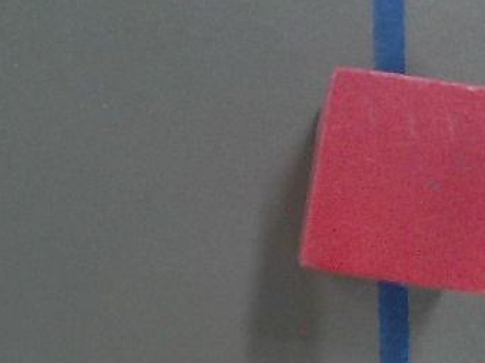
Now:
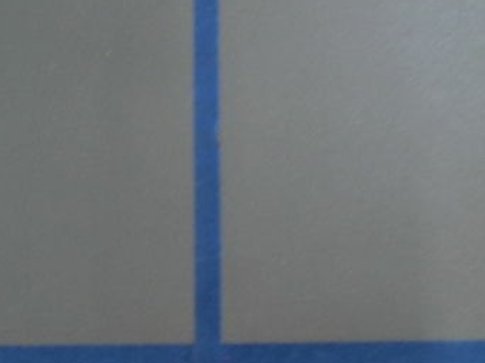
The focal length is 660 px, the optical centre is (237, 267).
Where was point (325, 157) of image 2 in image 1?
out of view
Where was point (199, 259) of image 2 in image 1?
out of view
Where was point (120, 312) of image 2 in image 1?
out of view
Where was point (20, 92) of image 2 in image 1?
out of view
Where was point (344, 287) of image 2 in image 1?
out of view
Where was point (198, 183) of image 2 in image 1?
out of view
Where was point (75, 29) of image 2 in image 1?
out of view
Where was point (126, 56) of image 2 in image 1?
out of view
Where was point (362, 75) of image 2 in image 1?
out of view
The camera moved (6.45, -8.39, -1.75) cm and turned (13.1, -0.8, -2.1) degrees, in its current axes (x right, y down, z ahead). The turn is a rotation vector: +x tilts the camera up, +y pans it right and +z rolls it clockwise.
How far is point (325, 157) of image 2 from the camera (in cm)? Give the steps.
In image 1: out of view, so can't triangulate
Depth ≈ 25.2 cm
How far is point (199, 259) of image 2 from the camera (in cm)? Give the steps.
In image 1: out of view, so can't triangulate
Depth ≈ 25.0 cm
